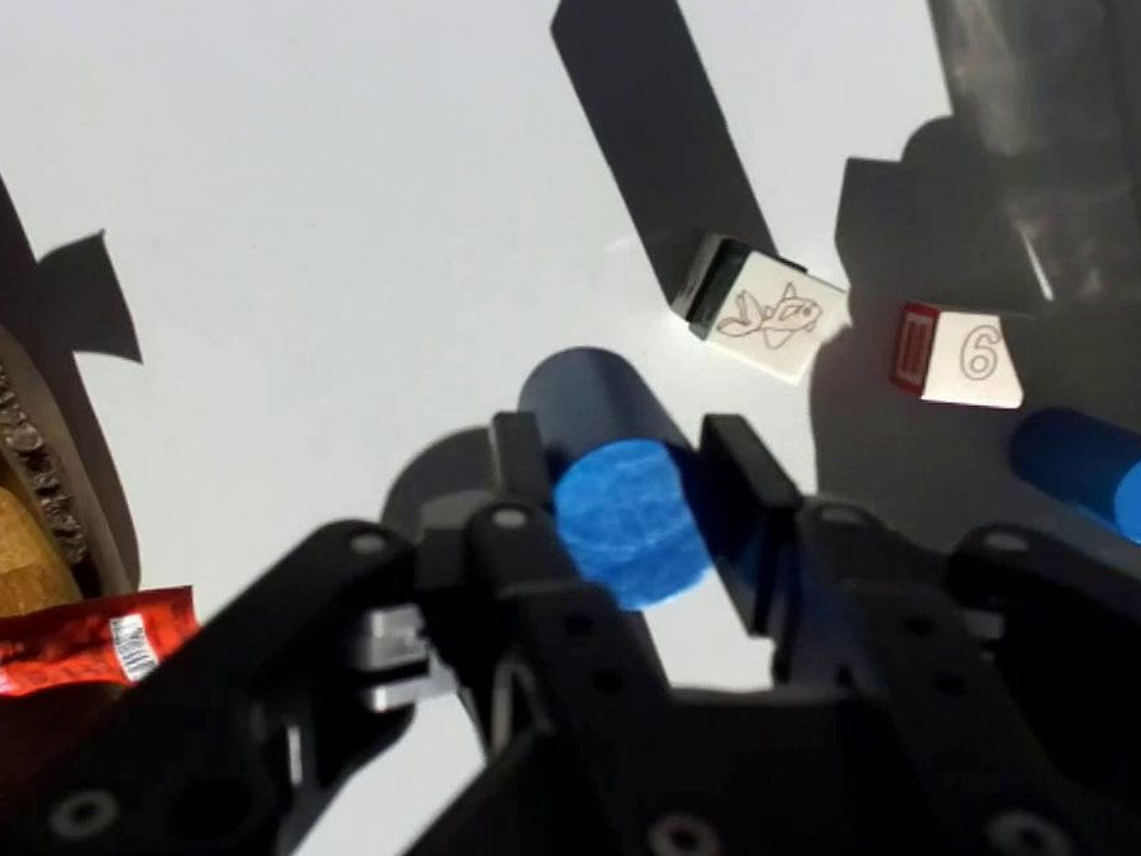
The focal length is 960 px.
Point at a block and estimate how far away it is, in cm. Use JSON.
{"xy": [955, 369], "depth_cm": 30.3}
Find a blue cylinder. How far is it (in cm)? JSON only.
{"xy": [1136, 484], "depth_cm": 27.7}
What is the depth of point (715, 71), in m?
0.32
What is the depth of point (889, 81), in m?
0.32
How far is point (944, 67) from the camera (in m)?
0.32
